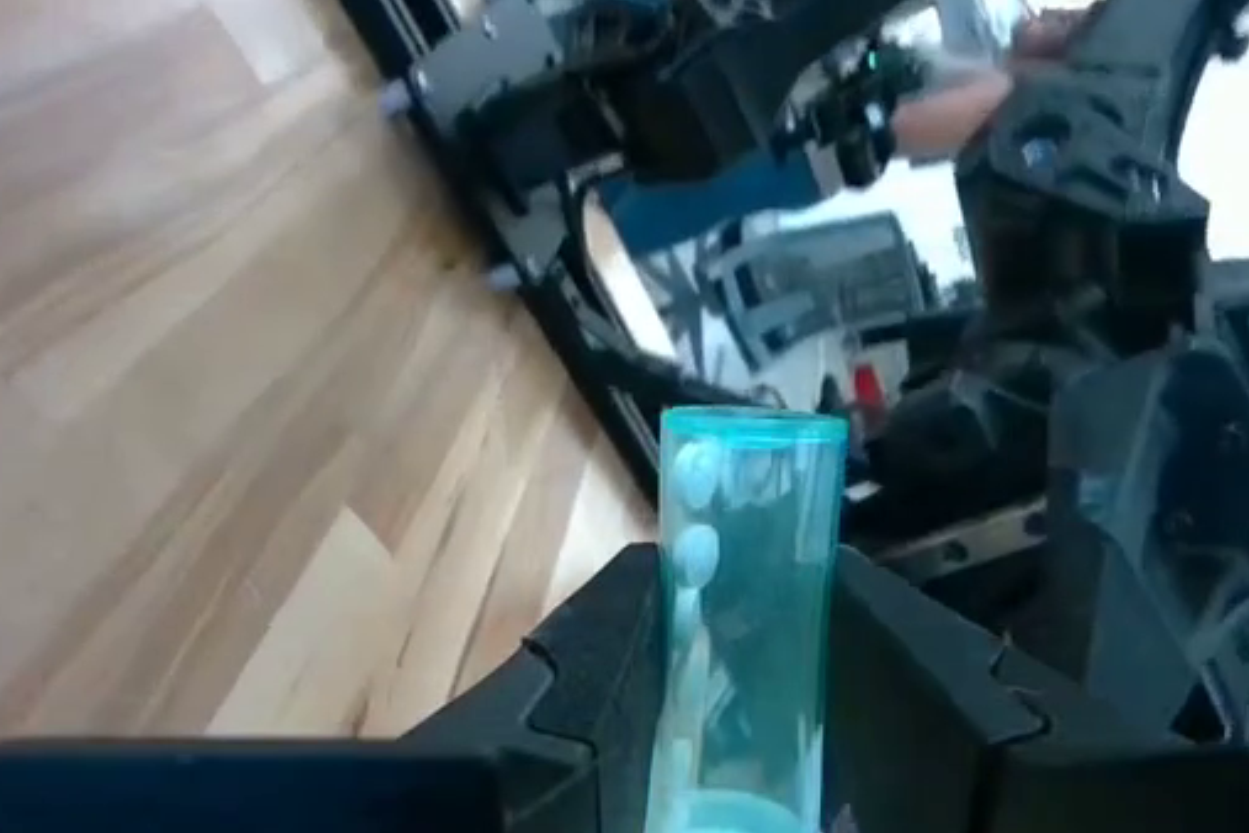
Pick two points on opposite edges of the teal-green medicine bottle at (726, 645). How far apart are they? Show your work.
True size ~ 1.9 cm
Edge pixels: (667, 643), (827, 650)
Apparent size = sqrt((827 - 667)**2 + (650 - 643)**2) = 160 px
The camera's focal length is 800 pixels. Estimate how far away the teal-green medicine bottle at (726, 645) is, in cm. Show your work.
Depth = focal length * true size / apparent size = 800 * 1.9 / 160 = 9.5 cm
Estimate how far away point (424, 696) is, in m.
0.327
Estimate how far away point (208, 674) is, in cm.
24.3
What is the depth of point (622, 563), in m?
0.099
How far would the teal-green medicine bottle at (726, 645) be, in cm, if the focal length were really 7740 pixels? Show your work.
Depth = focal length * true size / apparent size = 7740 * 1.9 / 160 = 91.9 cm
